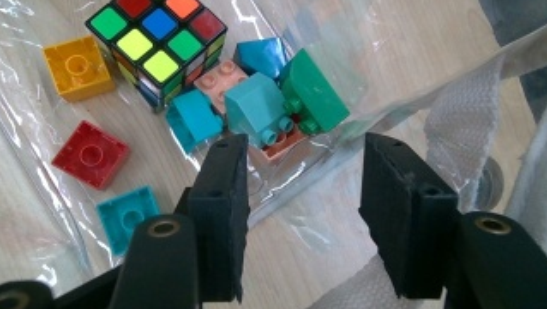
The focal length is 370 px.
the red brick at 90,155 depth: 23 cm
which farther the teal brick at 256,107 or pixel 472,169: The teal brick at 256,107
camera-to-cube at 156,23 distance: 21 cm
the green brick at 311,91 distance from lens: 22 cm
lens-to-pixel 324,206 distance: 28 cm
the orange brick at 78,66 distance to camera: 23 cm
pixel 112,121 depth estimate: 25 cm
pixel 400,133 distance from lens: 30 cm
